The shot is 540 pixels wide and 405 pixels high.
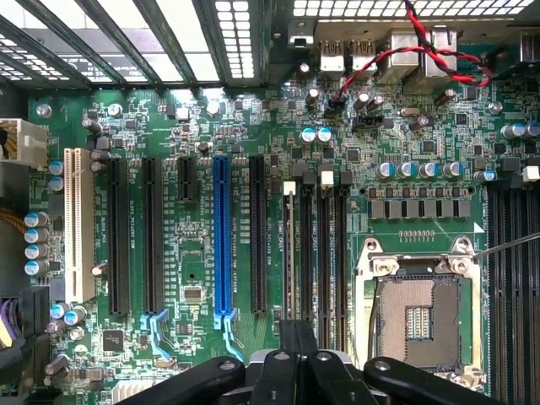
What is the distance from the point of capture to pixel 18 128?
0.171 meters

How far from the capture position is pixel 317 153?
7.85 inches

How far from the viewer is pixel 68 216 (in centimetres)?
18.1

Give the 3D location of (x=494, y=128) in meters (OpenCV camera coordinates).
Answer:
(0.138, -0.048, 0.201)

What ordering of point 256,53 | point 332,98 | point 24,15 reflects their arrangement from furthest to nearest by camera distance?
point 332,98 > point 256,53 > point 24,15

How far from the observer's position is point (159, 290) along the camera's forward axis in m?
0.193

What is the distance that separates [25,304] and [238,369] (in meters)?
0.149

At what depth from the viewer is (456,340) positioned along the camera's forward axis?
0.651ft

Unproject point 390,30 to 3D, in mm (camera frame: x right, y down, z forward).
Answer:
(63, -92, 172)

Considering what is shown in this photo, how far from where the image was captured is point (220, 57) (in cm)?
16.0

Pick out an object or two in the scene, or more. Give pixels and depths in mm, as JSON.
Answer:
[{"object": "bare processor socket", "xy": [419, 316], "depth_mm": 200}]

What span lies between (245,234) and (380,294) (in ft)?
0.290

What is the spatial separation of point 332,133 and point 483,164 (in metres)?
0.094

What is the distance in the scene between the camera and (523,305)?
200 millimetres

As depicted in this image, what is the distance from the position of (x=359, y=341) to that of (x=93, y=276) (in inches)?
6.36

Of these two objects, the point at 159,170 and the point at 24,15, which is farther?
the point at 159,170

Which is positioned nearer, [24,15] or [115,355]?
[24,15]

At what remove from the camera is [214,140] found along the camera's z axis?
0.199 metres
